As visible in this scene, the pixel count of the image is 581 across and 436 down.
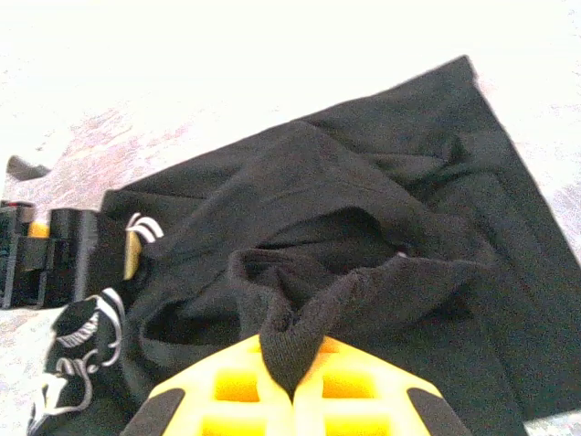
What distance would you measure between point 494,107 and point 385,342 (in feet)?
0.666

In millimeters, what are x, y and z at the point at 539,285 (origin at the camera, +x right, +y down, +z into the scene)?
(154, 42, 217)

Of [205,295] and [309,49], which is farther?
[309,49]

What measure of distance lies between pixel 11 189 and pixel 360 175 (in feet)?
1.382

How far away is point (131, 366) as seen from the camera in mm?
241

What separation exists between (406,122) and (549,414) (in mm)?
208

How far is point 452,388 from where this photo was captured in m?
0.202

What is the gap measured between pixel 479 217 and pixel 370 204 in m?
0.080

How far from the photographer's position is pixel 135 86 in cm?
42.8

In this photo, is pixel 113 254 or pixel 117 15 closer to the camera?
pixel 113 254

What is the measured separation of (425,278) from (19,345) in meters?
0.361

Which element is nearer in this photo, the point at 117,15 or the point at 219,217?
the point at 219,217

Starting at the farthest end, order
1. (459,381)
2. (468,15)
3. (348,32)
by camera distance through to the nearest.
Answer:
(348,32), (468,15), (459,381)

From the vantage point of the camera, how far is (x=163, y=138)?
378mm

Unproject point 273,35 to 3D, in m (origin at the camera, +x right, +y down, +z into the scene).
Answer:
(-0.019, -0.201, 0.390)

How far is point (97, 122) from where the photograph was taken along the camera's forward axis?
42.5cm

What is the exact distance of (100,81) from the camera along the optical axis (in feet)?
1.495

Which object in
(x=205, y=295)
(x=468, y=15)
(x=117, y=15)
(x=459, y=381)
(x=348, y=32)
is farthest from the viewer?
(x=117, y=15)

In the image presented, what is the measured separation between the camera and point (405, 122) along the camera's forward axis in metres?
0.280

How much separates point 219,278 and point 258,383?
0.193m

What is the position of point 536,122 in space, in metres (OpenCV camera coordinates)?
(0.185, -0.072, 0.263)

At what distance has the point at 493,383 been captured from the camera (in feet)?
0.652

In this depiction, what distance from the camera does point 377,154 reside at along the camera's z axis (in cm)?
27.5
